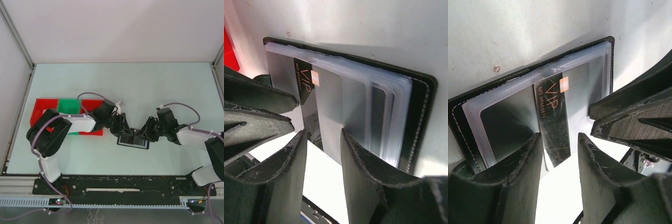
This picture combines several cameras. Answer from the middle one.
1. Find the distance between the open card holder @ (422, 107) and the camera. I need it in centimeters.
10.8 cm from the camera.
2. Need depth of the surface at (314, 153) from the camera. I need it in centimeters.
Maybe 23.0 cm.
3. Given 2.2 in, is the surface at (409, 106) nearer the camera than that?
no
